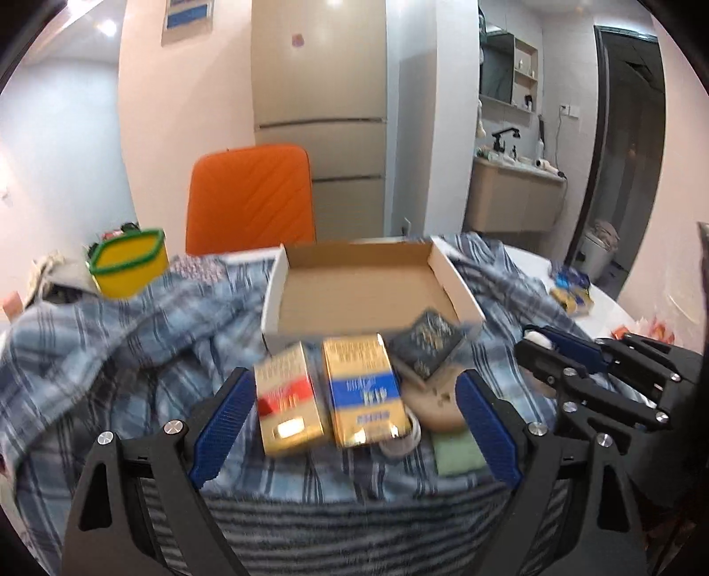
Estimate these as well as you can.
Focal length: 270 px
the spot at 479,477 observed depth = 16.2 centimeters
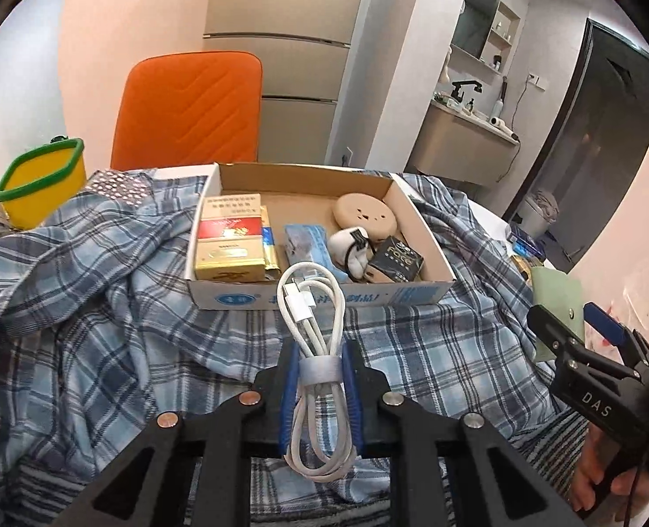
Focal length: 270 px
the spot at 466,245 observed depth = 31.6 centimeters
